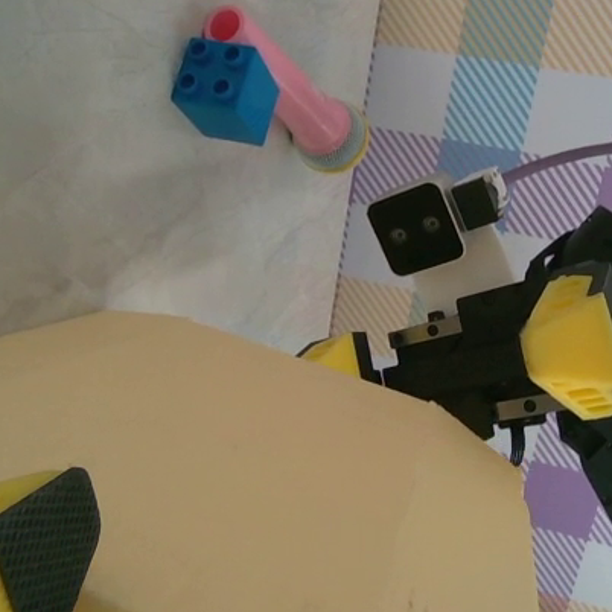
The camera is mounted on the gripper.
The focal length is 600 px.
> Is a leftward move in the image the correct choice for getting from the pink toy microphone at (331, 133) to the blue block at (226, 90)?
Yes
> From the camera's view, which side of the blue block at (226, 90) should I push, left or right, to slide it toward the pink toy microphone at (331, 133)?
Left
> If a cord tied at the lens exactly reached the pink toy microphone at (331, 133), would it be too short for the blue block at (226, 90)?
No
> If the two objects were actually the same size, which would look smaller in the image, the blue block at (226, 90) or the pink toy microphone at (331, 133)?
The pink toy microphone
